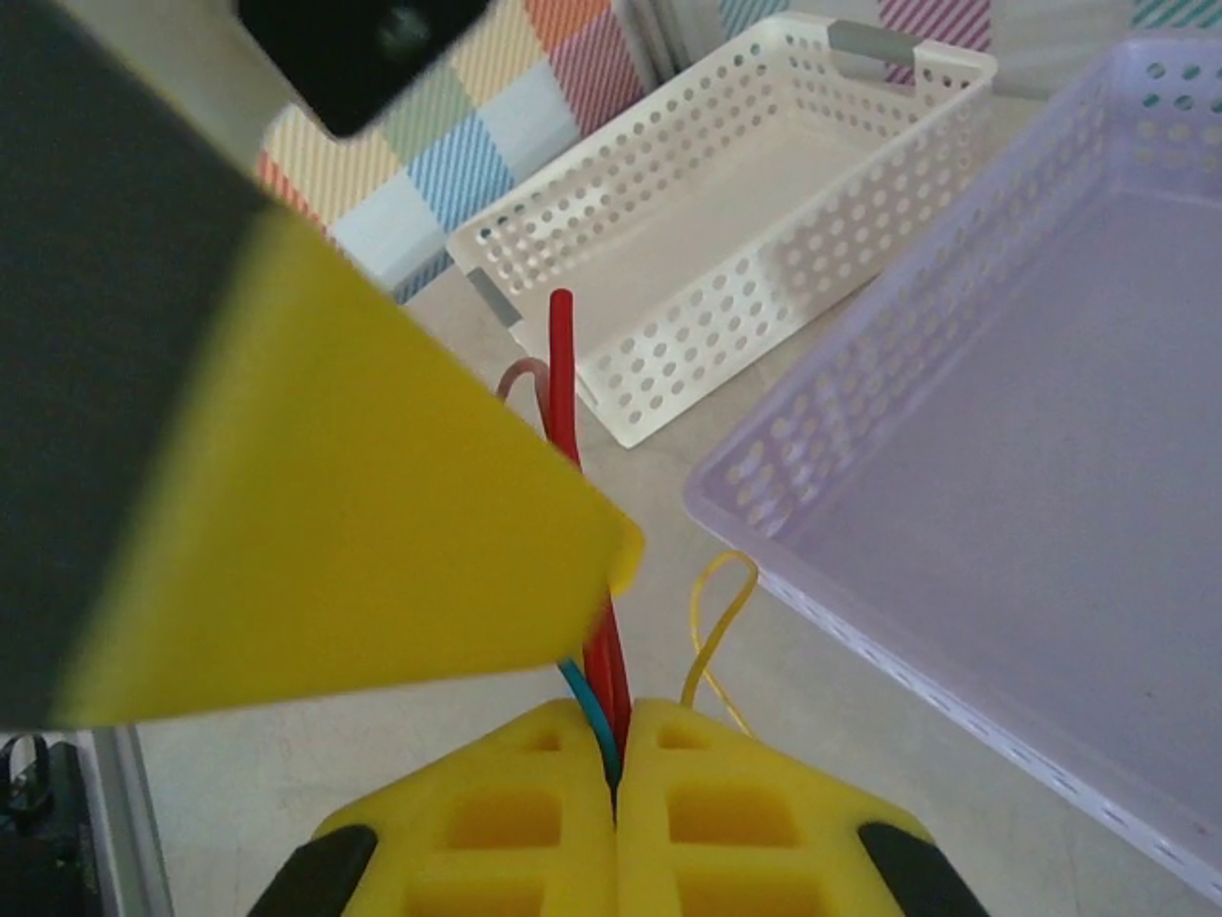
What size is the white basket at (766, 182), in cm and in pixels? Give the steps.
True size: about 29.4 cm
Opposite edges: (528, 350), (955, 47)
Size in pixels = sqrt((955 - 528)^2 + (350 - 47)^2) = 524 px
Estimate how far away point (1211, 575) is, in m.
0.283
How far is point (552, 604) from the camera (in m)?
0.063
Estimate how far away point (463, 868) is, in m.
0.059
